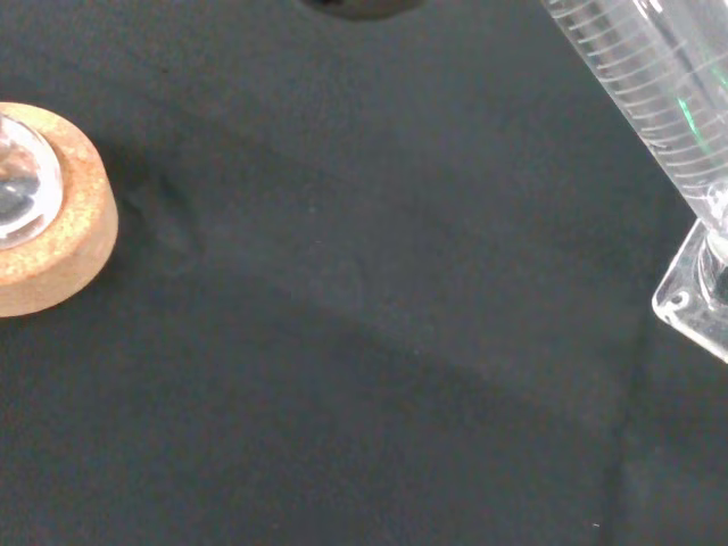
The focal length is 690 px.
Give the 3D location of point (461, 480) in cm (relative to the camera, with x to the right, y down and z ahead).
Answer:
(3.6, 7.9, 26.8)

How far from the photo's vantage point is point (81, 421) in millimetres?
254

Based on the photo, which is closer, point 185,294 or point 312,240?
point 185,294

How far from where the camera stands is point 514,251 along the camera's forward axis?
319 mm

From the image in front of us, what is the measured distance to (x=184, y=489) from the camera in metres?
0.249

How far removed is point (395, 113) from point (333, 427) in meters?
0.160

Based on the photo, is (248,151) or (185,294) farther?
(248,151)

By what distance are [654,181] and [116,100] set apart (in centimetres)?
26.2

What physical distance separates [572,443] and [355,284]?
0.110m

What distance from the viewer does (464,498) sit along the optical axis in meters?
0.265

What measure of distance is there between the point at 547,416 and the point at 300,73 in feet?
0.652

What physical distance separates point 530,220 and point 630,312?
2.41 inches

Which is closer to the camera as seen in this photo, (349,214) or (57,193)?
(57,193)

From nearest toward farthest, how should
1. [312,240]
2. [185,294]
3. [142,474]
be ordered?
[142,474]
[185,294]
[312,240]

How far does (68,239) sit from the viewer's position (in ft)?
0.834

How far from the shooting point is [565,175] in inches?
13.53

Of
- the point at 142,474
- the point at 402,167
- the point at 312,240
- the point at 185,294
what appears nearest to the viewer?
the point at 142,474

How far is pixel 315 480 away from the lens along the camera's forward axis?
25.8 centimetres

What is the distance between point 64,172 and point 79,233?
1.00 inches

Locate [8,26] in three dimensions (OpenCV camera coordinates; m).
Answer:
(-0.166, -0.115, 0.325)

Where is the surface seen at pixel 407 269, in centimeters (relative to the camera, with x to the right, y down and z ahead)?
(1.8, -0.2, 30.5)

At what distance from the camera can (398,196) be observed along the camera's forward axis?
1.054 ft

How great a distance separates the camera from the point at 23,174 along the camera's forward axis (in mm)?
249
